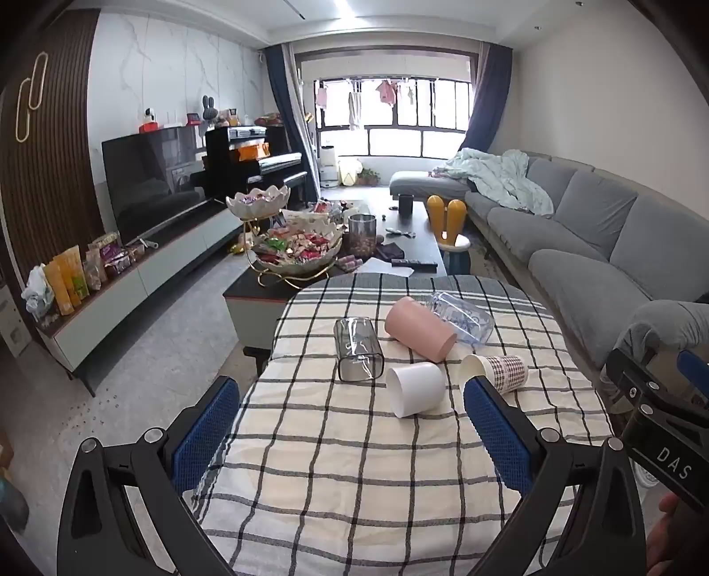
<question>Does the spot at pixel (407, 348) or the spot at pixel (324, 408) sit farther from the camera?</question>
<answer>The spot at pixel (407, 348).</answer>
<question>Which one is closer up, the spot at pixel (231, 163) or the spot at pixel (208, 288)?</question>
<answer>The spot at pixel (208, 288).</answer>
<question>What's the z-distance of the spot at pixel (328, 391) from the camera?</question>
<answer>382 millimeters.</answer>
<question>What's the range from the camera to the spot at pixel (344, 277)?</question>
<answer>660 millimeters.</answer>
